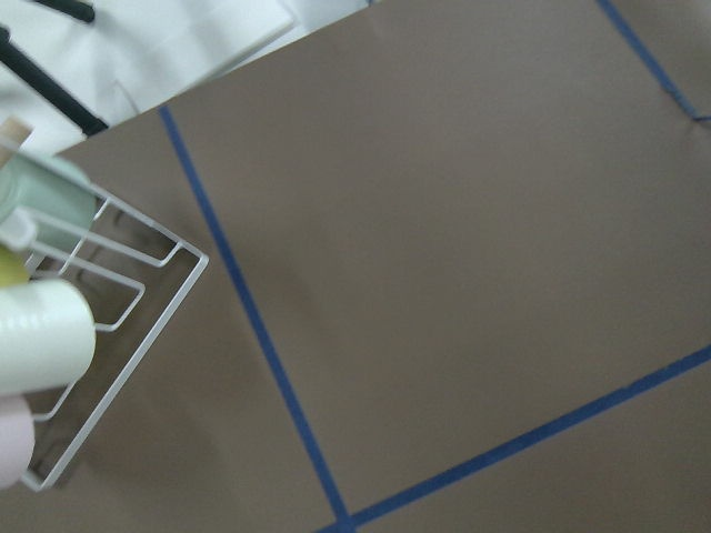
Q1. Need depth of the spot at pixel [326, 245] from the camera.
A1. About 416 mm.

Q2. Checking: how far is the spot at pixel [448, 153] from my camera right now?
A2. About 424 mm.

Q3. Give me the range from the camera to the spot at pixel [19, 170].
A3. About 291 mm.

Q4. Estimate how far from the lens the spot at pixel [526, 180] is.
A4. About 413 mm.

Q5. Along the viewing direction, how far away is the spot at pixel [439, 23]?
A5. About 452 mm.

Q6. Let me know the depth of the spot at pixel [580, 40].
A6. About 437 mm.

